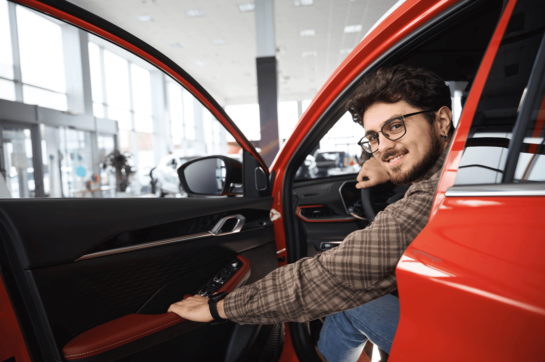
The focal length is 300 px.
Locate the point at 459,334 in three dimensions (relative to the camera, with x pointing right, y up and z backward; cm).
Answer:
(33, -27, -53)

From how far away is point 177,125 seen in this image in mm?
16359

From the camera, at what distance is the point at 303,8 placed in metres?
8.45

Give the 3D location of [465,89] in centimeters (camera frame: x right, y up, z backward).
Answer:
(88, 42, -137)

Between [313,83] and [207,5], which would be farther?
[313,83]

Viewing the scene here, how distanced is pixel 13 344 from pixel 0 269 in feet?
0.61

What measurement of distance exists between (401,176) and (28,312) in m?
1.11

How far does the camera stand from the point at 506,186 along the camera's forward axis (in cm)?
52

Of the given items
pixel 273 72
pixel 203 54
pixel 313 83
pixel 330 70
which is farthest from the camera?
pixel 313 83

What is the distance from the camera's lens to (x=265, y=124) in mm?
7551

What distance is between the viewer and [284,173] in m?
1.40

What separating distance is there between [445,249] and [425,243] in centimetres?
4

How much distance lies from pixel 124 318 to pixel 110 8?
979cm

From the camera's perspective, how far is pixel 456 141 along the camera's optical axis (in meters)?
0.65

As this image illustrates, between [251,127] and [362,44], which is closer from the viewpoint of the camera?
[362,44]

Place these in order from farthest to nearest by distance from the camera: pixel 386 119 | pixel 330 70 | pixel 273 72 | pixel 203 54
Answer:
pixel 330 70 → pixel 203 54 → pixel 273 72 → pixel 386 119

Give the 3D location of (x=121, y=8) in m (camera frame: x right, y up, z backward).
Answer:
(-4.09, 4.69, -8.09)

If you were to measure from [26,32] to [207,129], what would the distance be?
1303 centimetres

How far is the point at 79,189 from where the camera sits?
9.35m

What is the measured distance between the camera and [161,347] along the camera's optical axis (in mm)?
904

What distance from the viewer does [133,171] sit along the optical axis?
9.93m

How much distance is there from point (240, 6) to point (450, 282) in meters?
9.22

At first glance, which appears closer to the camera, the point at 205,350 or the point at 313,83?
the point at 205,350
